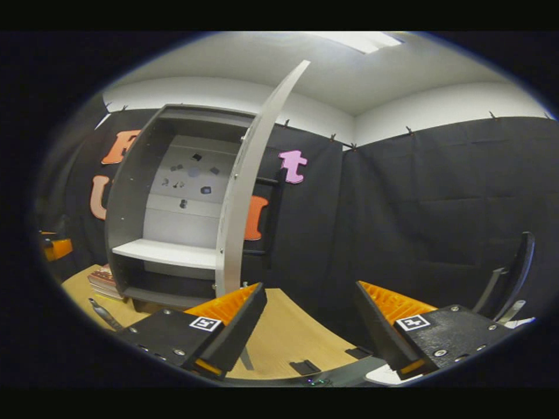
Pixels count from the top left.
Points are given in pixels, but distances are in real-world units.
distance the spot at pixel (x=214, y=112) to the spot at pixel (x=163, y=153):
37.7 centimetres
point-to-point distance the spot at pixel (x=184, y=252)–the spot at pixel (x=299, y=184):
92.2 centimetres
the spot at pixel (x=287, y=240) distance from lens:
122.2 centimetres
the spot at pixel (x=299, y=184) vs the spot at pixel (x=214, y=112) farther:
the spot at pixel (x=299, y=184)
